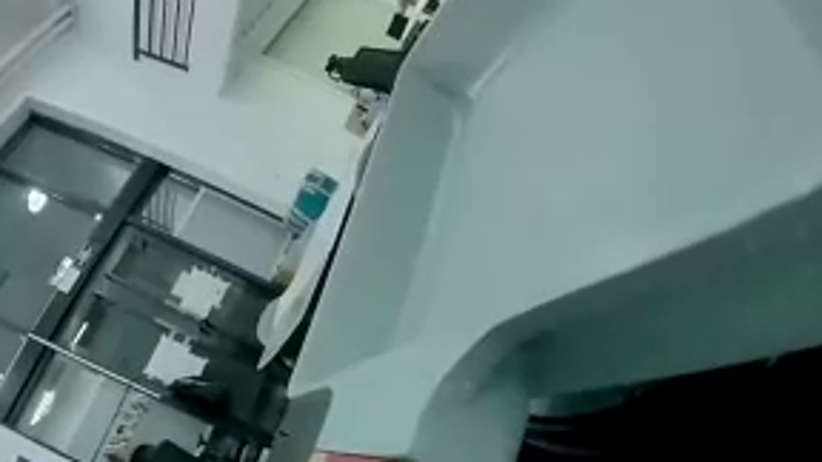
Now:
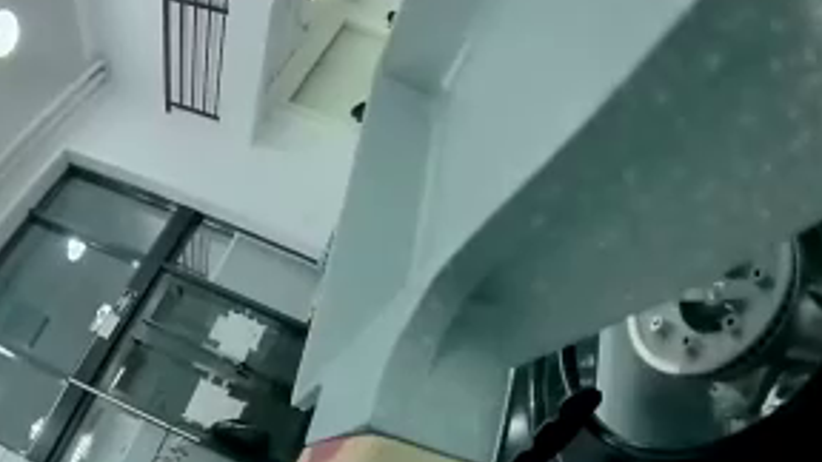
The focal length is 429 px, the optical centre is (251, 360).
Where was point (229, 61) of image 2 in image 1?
[201, 10]
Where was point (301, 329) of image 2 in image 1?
[265, 288]
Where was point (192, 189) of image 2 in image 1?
[159, 141]
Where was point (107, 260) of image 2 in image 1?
[68, 213]
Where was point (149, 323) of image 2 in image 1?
[111, 278]
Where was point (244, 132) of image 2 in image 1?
[213, 84]
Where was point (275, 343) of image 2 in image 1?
[239, 301]
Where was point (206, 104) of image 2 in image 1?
[176, 53]
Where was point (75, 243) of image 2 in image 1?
[36, 195]
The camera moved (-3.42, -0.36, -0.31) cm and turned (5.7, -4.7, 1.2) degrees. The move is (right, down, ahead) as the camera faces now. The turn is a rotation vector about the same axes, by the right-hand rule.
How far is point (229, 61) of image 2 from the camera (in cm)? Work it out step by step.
In image 1: (201, 10)
Lens distortion: too large to triangulate
Estimated depth ≈ 442.5 cm
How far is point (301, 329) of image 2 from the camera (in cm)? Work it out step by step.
In image 1: (265, 288)
Lens distortion: small
Corrected for the turn = (265, 288) rotated by (-5.7, 4.7, -1.2) degrees = (299, 330)
Parallax in x = 299 − 301 = -2 px, too small to triangulate
Estimated depth ≈ 488.3 cm
